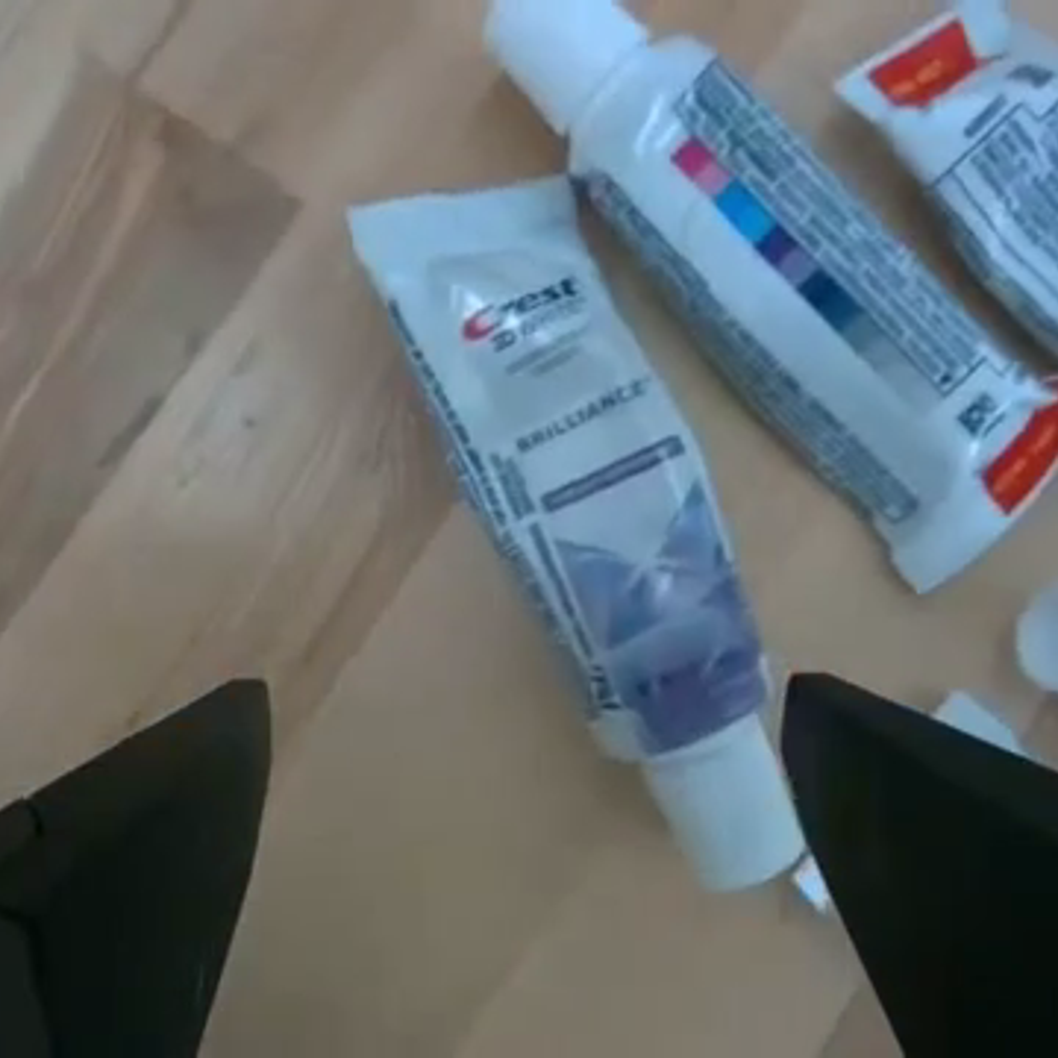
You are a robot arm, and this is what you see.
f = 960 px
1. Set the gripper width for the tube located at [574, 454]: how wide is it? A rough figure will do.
approximately 3 cm
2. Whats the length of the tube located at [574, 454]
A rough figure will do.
approximately 10 cm
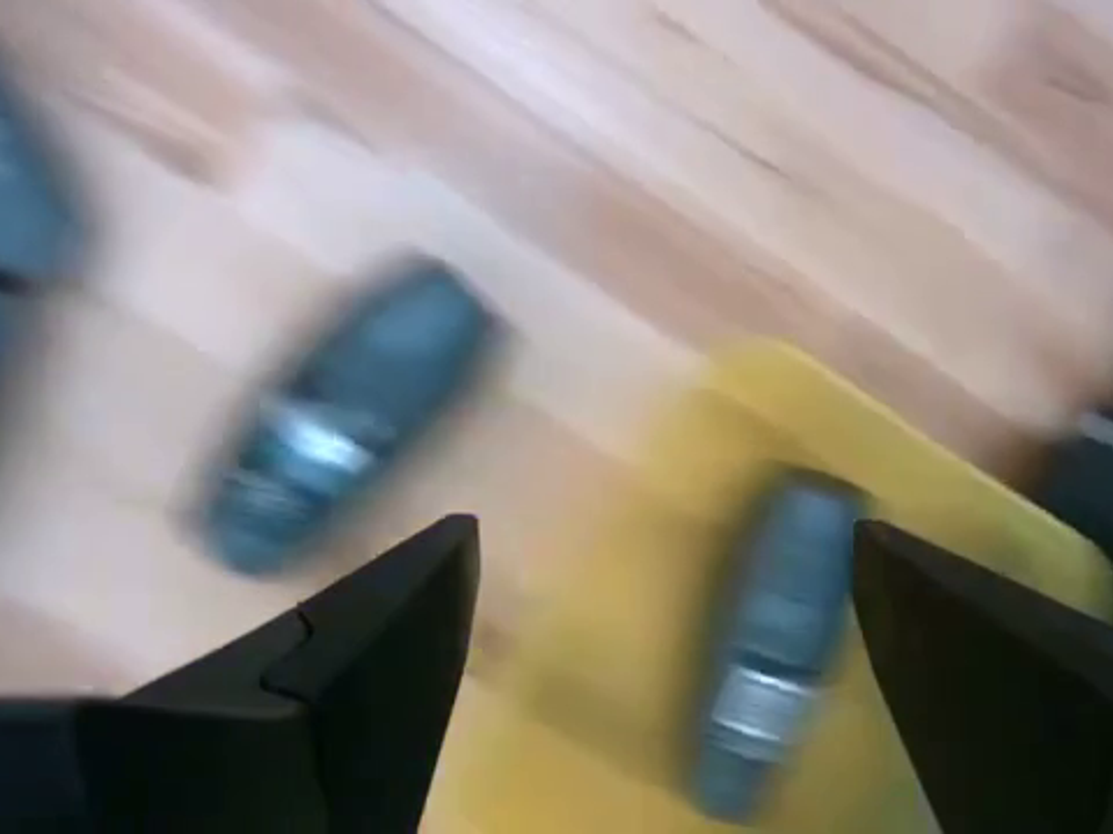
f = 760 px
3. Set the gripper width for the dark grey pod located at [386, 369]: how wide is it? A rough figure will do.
approximately 4 cm
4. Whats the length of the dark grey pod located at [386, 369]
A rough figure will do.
approximately 11 cm
